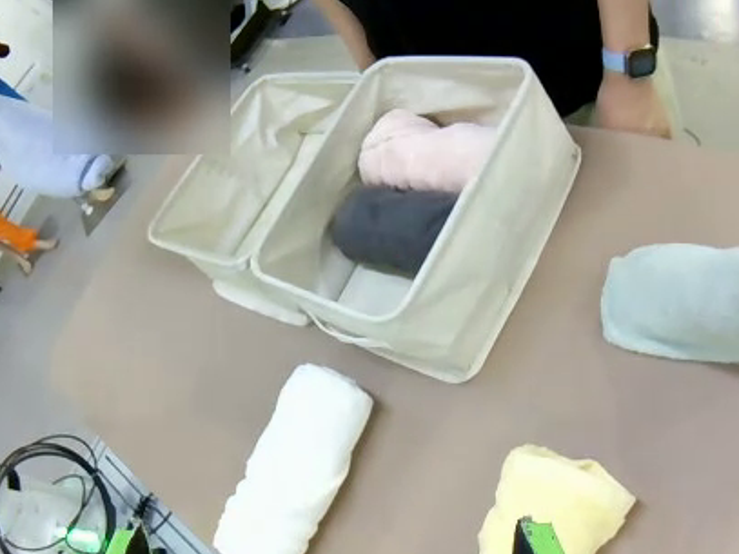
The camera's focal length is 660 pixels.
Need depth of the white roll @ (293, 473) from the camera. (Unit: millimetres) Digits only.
591
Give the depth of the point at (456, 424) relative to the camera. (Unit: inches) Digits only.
23
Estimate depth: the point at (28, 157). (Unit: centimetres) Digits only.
71
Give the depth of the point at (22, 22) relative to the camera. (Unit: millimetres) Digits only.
3582
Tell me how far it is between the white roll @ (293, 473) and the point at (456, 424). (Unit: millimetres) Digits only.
159
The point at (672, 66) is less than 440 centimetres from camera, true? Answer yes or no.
Yes.
